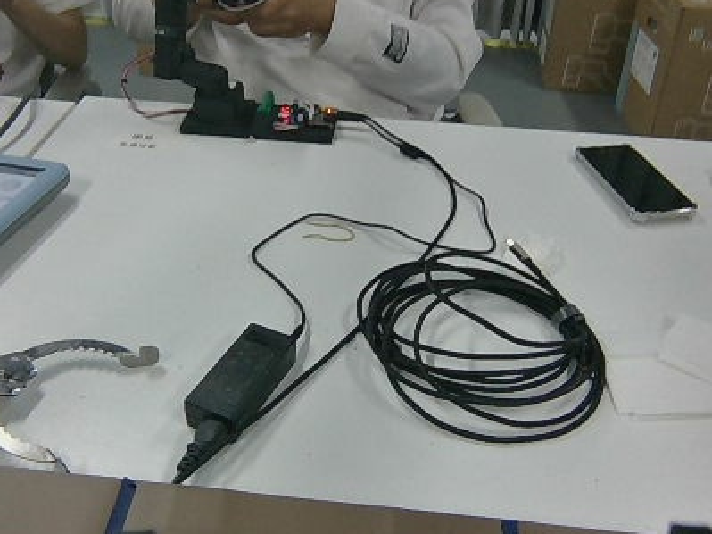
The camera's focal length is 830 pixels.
the spot at x=172, y=133 ↔ the spot at x=268, y=470 distance (inches): 22.2
the spot at x=41, y=40 range from camera (inches): 54.3
the spot at x=79, y=134 distance from viewpoint (inches): 41.4
direct distance the spot at x=420, y=352–the spot at x=22, y=6 (inches): 38.0
the spot at x=22, y=6 or the spot at x=420, y=352 farther away: spot at x=22, y=6
the spot at x=268, y=470 camera depth (inches): 24.9
distance camera to the spot at x=25, y=388 (inches): 27.0
the spot at x=172, y=133 z-depth (inches): 41.7
